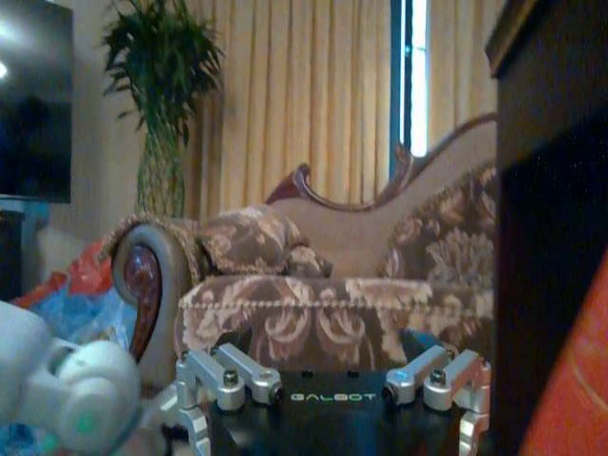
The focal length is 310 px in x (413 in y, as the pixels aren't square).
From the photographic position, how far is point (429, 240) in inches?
53.85

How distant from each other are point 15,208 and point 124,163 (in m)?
0.690

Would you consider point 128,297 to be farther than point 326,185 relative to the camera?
No

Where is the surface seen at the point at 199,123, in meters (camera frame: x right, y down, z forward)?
(-1.010, -0.781, 2.872)

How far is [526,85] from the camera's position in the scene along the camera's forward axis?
0.392 m

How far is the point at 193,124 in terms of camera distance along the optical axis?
9.455ft

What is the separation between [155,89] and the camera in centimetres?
201.4

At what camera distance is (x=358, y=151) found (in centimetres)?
237.4

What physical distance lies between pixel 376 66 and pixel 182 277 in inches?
75.70

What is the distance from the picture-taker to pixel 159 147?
2095 millimetres

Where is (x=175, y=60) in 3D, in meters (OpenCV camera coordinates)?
(-0.869, -0.860, 2.020)

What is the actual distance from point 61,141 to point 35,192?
0.286 metres

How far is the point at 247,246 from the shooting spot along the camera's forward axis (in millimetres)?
1108

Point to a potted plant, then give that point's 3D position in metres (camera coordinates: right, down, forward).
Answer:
[161, 85], at (-0.949, -0.728, 2.005)

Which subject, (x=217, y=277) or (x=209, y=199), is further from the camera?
(x=209, y=199)

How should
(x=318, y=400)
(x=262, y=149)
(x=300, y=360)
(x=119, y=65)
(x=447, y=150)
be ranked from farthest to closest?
(x=262, y=149) → (x=119, y=65) → (x=447, y=150) → (x=300, y=360) → (x=318, y=400)

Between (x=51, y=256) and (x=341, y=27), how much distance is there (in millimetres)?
2473

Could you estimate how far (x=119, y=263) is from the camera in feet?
3.625
